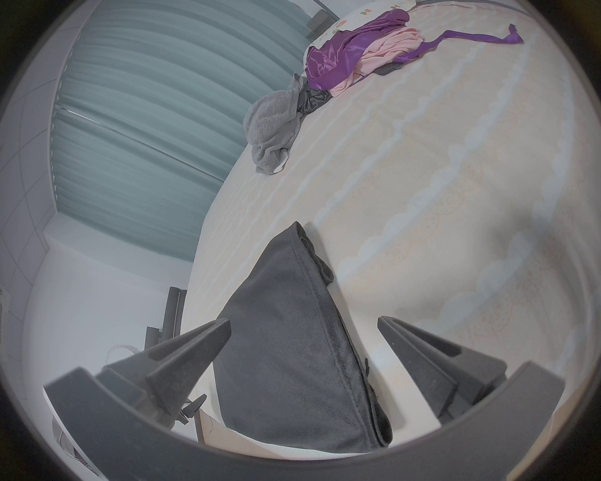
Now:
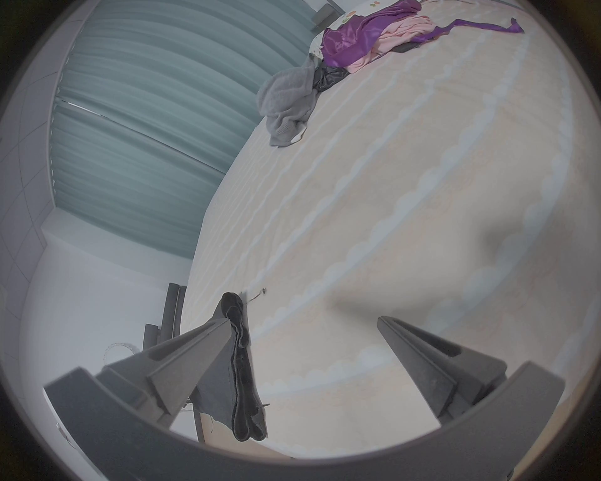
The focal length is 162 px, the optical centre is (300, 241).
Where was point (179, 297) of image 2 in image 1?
[179, 301]
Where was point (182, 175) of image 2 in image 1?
[182, 182]
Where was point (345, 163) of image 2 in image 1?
[310, 212]
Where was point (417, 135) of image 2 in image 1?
[372, 194]
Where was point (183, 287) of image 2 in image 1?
[184, 291]
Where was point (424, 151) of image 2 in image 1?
[373, 215]
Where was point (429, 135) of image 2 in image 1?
[381, 197]
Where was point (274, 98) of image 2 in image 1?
[258, 126]
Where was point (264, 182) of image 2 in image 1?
[251, 208]
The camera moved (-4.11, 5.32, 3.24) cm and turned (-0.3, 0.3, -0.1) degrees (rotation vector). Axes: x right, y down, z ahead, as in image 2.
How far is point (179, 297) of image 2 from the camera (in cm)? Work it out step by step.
In image 1: (179, 301)
Lens distortion: too large to triangulate
Depth by eye ≈ 189.5 cm
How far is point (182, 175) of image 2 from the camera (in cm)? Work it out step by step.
In image 1: (182, 182)
Lens distortion: too large to triangulate
Depth by eye ≈ 136.1 cm
